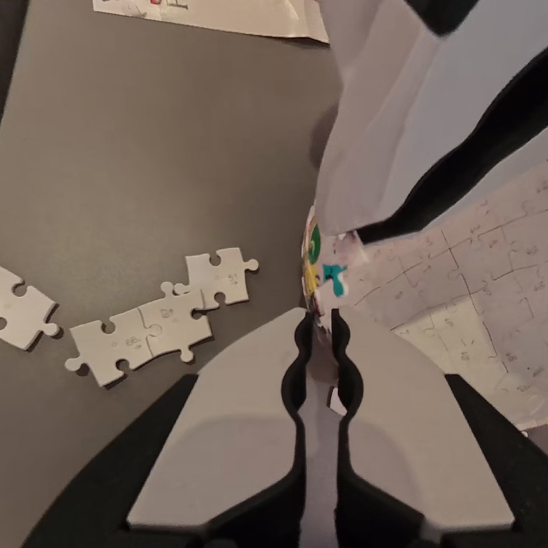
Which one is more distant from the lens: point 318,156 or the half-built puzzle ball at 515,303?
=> point 318,156
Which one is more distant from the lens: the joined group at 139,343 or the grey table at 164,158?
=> the grey table
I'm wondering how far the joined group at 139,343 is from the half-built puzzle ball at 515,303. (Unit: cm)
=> 18.5 cm
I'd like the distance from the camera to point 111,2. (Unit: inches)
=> 9.0 in
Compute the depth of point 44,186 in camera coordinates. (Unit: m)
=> 0.200 m
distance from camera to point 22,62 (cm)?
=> 21.3 cm
